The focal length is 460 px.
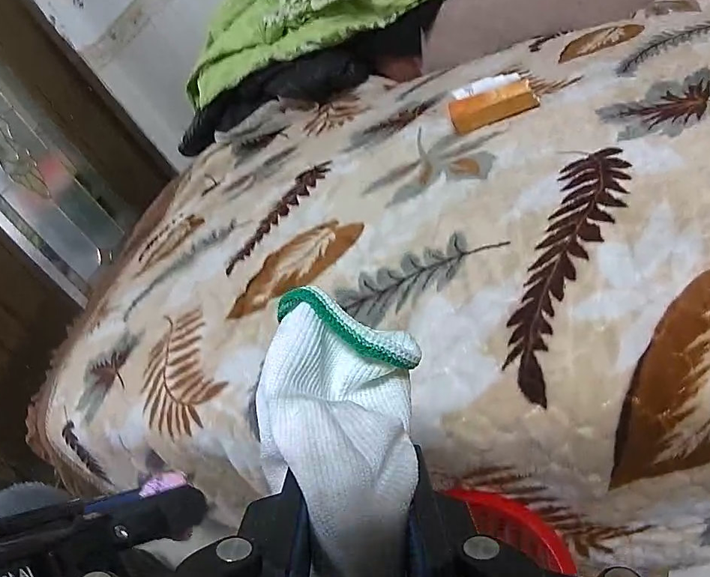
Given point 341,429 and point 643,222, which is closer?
point 341,429

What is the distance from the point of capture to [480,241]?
332 mm

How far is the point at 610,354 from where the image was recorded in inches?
8.79

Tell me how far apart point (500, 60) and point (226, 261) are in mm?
516

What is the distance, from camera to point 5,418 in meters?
0.878

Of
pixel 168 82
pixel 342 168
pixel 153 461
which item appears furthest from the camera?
pixel 168 82

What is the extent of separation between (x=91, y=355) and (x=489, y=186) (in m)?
0.601

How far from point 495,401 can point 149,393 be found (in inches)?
14.58

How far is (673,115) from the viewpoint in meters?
0.329

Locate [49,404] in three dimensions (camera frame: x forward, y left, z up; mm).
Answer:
(637, 517, -180)

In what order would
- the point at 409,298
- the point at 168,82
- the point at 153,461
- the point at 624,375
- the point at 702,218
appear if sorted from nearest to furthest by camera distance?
the point at 624,375
the point at 702,218
the point at 409,298
the point at 153,461
the point at 168,82

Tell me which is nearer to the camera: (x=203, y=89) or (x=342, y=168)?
(x=342, y=168)

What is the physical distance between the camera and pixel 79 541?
121 millimetres

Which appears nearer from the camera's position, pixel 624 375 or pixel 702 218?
pixel 624 375

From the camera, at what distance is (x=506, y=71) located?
585 millimetres

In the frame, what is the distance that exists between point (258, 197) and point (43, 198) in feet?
2.830

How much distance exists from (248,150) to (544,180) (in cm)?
70.4

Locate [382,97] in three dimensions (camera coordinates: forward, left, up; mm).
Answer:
(788, -49, 348)

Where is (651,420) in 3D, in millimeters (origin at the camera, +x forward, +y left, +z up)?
(201, -159, -66)

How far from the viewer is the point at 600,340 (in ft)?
0.757

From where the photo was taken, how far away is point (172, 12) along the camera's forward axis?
1.131 m

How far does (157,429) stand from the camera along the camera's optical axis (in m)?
0.426

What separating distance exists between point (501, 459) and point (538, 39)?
2.276 feet
